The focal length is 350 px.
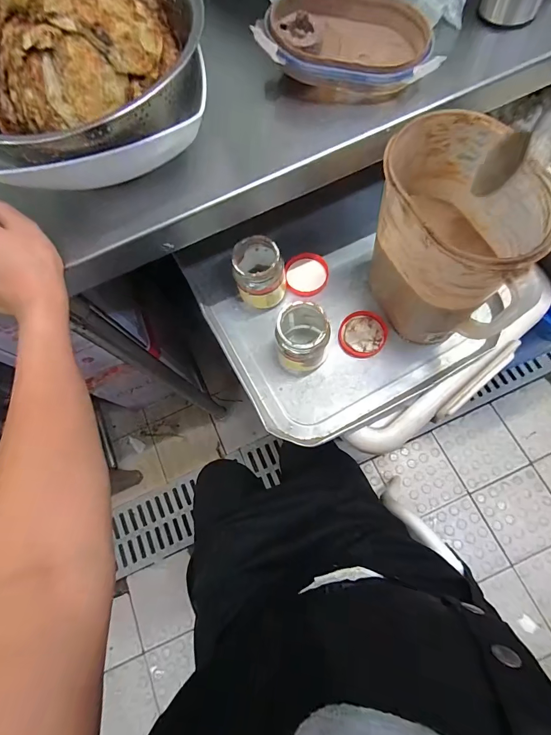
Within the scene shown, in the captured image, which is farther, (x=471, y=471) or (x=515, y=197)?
(x=471, y=471)

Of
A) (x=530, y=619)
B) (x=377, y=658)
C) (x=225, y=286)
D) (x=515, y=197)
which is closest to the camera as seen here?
(x=377, y=658)

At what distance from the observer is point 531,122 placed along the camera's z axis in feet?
1.983

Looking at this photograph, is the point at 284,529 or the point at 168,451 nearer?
the point at 284,529

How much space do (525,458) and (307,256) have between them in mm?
934

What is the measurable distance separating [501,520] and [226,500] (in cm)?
82.1

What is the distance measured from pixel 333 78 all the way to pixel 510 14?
21.8cm

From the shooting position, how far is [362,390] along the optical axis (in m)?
0.469

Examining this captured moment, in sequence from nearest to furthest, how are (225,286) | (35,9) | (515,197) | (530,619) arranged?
(35,9), (515,197), (225,286), (530,619)

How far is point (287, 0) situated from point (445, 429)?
101.5cm

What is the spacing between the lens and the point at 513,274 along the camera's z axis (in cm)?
30.1

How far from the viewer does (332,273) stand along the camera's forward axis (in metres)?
0.519

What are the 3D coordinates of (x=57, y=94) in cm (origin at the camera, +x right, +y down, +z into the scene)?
(-17.2, -21.4, 29.2)

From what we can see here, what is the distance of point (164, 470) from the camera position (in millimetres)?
1114

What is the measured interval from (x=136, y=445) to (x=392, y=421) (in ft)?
3.048

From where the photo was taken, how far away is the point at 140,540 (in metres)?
1.046

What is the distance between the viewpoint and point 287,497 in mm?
589

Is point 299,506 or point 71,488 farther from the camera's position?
point 299,506

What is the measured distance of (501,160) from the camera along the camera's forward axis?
1.034 ft

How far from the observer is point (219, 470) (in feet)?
2.171

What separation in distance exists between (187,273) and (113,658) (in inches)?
41.96

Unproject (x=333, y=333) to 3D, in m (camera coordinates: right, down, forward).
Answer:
(0.082, -0.047, 0.496)

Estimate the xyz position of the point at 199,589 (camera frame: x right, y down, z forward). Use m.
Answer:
(-0.118, 0.346, 0.537)
